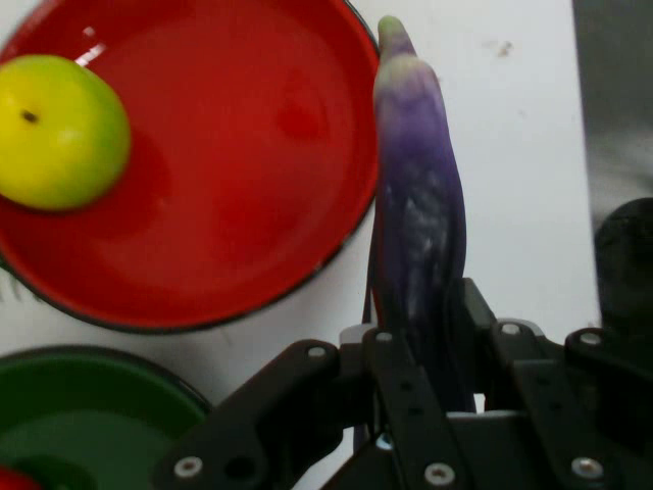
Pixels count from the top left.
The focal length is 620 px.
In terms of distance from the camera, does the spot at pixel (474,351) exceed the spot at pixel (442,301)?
No.
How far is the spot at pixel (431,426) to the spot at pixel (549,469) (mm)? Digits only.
19
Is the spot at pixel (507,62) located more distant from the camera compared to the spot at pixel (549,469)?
Yes.
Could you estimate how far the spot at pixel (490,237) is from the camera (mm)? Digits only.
354
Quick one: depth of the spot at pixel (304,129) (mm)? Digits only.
376
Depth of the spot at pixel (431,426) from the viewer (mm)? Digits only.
104
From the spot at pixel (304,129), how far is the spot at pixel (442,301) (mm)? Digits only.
212
